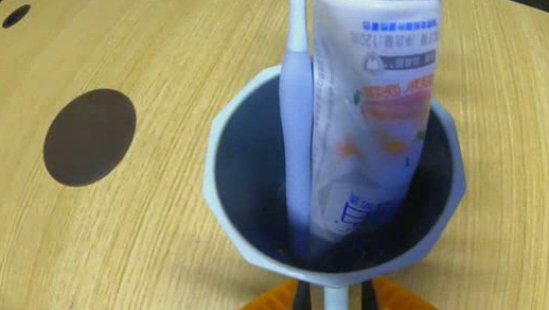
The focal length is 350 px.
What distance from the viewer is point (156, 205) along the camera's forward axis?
8.43 inches

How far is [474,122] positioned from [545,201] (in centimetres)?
8.6

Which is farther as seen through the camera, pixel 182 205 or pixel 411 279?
pixel 182 205

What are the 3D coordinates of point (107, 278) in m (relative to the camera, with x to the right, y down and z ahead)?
(-0.115, 0.094, 0.194)

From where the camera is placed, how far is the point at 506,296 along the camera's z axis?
159 millimetres

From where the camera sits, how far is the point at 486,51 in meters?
0.241

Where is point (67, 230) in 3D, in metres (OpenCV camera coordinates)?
(-0.156, 0.065, 0.211)

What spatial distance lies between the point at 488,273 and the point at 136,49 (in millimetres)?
344

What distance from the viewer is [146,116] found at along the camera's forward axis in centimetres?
24.7

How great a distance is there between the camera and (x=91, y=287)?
7.56 inches

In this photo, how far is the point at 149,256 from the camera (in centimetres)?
19.9

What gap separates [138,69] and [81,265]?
0.185 meters

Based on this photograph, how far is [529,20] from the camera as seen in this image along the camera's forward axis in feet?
0.827

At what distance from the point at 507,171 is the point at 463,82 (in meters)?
0.088

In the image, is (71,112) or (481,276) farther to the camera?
(71,112)

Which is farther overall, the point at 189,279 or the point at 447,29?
the point at 447,29

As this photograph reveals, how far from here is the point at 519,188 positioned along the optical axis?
0.615ft
